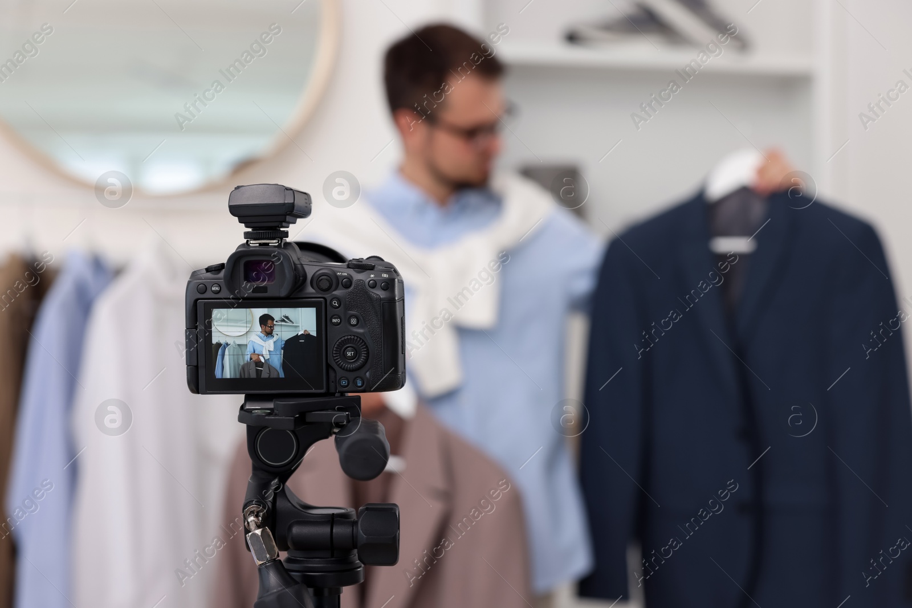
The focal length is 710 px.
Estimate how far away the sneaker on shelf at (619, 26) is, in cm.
146.8
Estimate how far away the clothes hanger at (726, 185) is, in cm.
125.8
